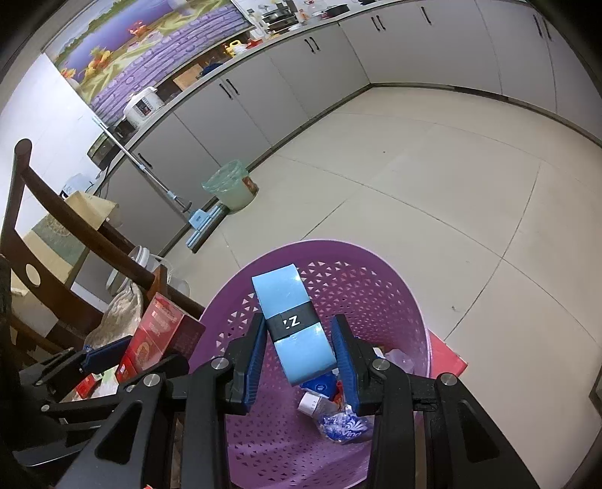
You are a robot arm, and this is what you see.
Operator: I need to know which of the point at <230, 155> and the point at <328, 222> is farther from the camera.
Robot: The point at <230, 155>.
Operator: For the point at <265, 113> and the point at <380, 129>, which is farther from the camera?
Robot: The point at <265, 113>.
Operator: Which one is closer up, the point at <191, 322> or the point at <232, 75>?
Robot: The point at <191, 322>.
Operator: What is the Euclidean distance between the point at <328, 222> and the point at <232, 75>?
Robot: 121.5 centimeters.
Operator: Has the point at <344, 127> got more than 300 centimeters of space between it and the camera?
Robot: No.
